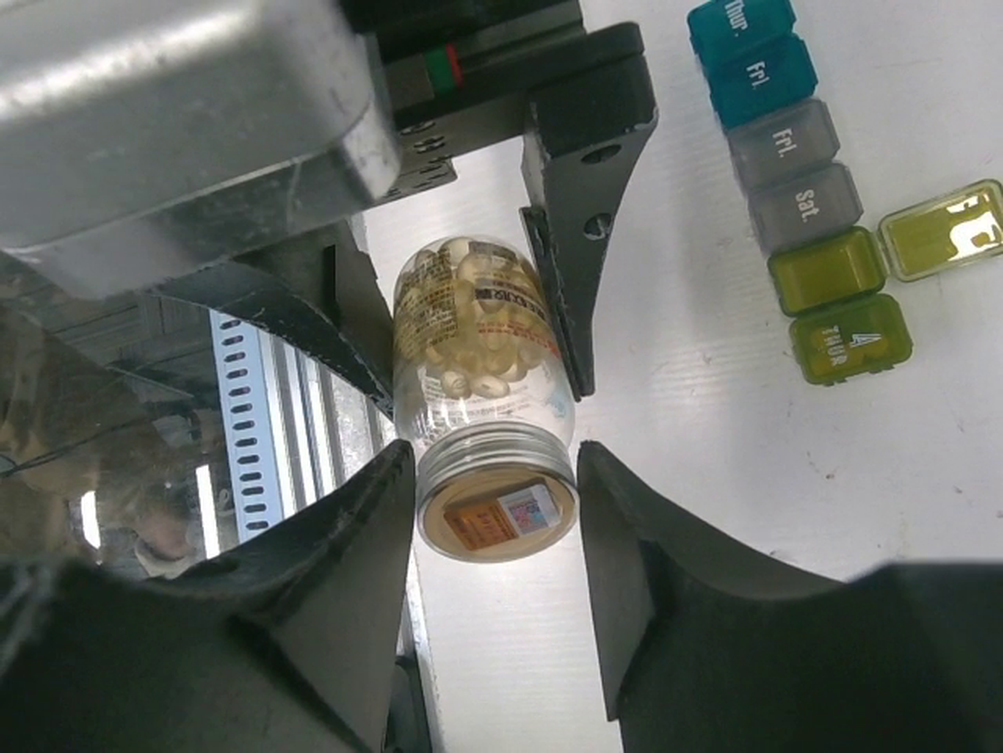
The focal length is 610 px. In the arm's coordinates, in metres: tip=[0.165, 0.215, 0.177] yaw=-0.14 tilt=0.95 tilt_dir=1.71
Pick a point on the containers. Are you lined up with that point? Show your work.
Containers: at (803, 189)
Going straight down, the gripper lands at: (497, 453)
Gap right in the image ≈ 0.081 m
Gap up in the image ≈ 0.098 m
Image right, in the arm's axes = (cos(yaw), sin(yaw)) = (cos(-0.14), sin(-0.14)) = (0.990, -0.140)
Image up, in the arm's axes = (-sin(yaw), cos(yaw)) = (0.140, 0.990)
Move = gap right * image right + gap up * image up = 0.081 * (0.990, -0.140) + 0.098 * (0.140, 0.990) = (0.094, 0.086) m
New position = tip + move = (0.165, 0.215) + (0.094, 0.086) = (0.259, 0.301) m
Length of the move = sqrt(0.094^2 + 0.086^2) = 0.127 m
Lined up (within 0.02 m)? 0.127 >= 0.02, so no
